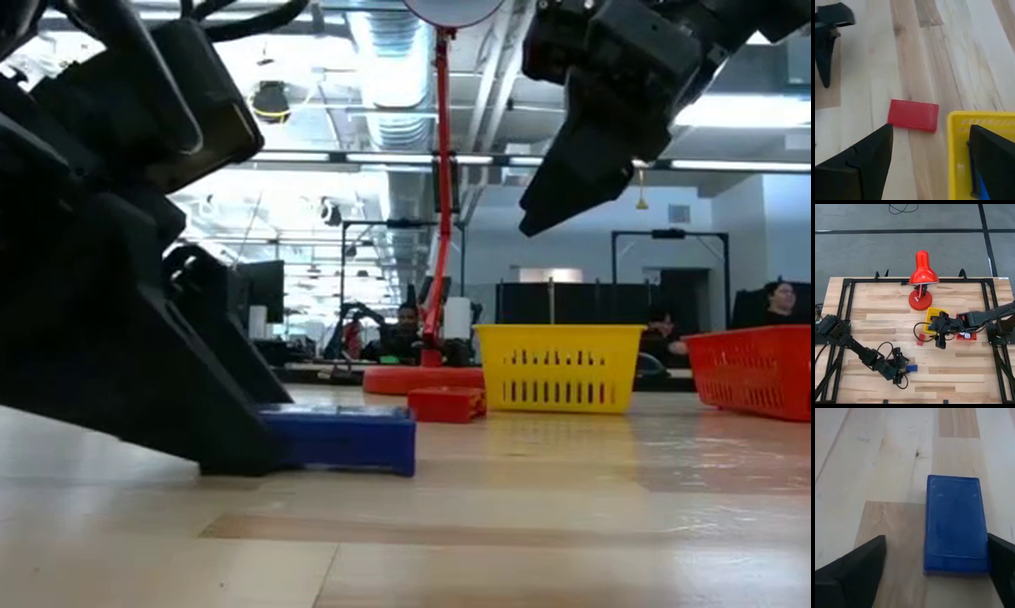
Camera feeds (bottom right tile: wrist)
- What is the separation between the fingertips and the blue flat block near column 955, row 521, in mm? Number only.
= 23
